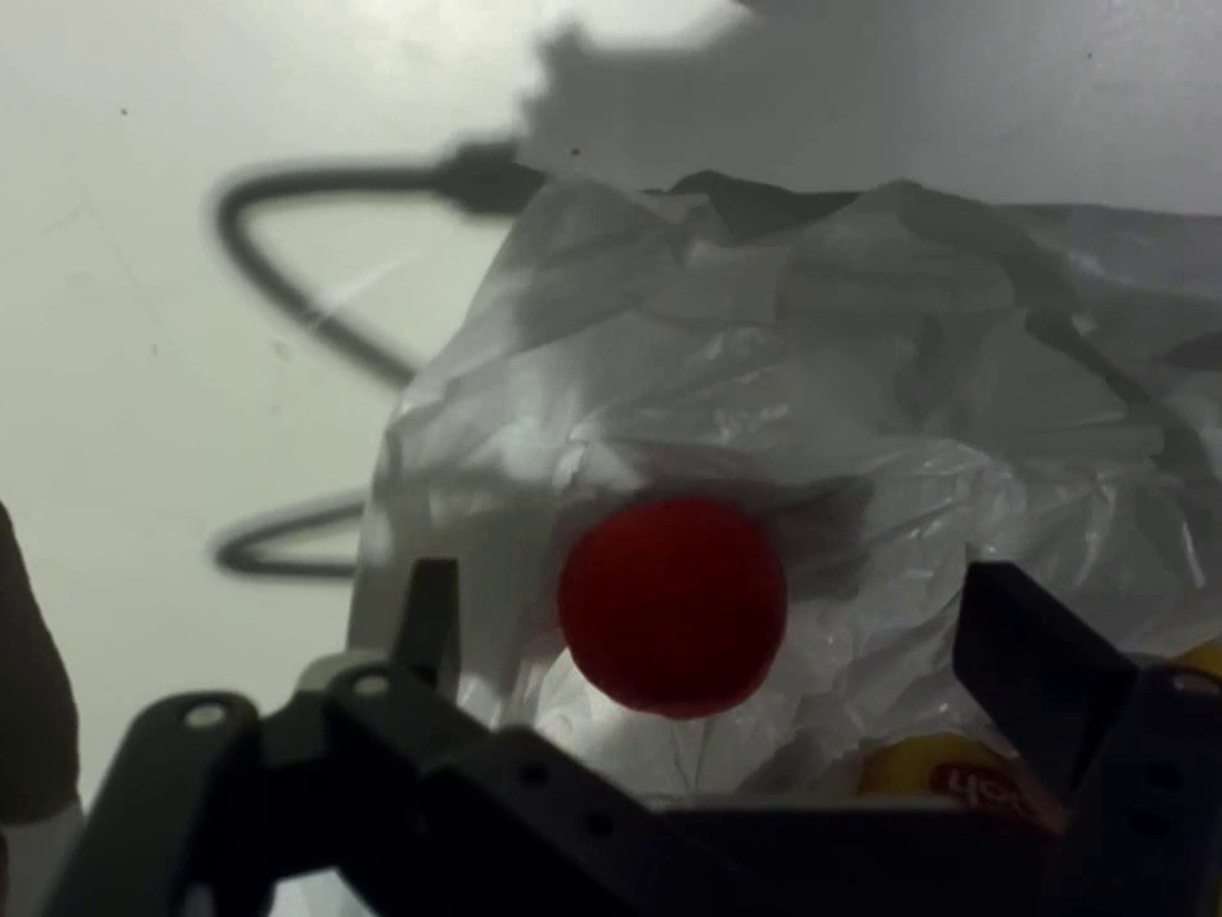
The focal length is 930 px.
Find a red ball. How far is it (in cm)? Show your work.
Pixel: (670, 600)
Endpoints: (558, 608), (786, 608)
Apparent span = 786 - 558 = 228 px
Real span: about 4.4 cm
Depth = focal length * real span / apparent span = 930 * 4.4 / 228 = 17.9 cm
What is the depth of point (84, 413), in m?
0.205
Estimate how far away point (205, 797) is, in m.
0.094
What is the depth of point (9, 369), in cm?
20.2
